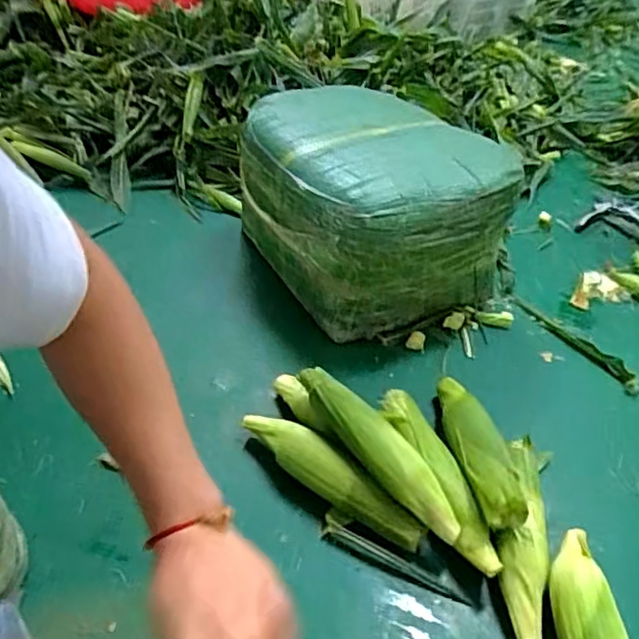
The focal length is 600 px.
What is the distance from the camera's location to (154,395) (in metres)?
0.424

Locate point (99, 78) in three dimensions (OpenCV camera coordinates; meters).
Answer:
(-0.510, -0.558, 1.401)

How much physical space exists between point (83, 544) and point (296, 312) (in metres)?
0.479

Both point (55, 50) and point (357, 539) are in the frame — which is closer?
point (357, 539)

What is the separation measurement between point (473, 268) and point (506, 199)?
119 mm

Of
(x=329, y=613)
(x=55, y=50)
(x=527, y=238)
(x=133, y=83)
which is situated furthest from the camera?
(x=55, y=50)

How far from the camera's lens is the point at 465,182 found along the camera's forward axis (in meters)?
0.845

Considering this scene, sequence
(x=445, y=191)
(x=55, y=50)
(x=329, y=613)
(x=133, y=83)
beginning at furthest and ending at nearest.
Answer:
(x=55, y=50)
(x=133, y=83)
(x=445, y=191)
(x=329, y=613)

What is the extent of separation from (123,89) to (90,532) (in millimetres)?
1020

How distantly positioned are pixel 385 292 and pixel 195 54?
86.0cm

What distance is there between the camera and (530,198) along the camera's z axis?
51.98 inches

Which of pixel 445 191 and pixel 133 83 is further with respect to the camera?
pixel 133 83

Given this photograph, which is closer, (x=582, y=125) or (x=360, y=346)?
(x=360, y=346)

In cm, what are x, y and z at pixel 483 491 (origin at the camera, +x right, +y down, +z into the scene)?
(17.3, 18.1, 63.7)

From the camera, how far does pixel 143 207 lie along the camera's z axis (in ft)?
4.057

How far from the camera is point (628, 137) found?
1.461 metres

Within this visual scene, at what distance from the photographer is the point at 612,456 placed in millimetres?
781

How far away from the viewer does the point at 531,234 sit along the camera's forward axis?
122.4cm

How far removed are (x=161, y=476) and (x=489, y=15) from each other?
2.206 m

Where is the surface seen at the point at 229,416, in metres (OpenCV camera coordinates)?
(-0.120, 0.130, 0.810)

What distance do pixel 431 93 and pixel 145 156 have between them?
0.647 m

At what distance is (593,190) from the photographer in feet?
4.516

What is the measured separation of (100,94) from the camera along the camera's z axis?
136.3 cm
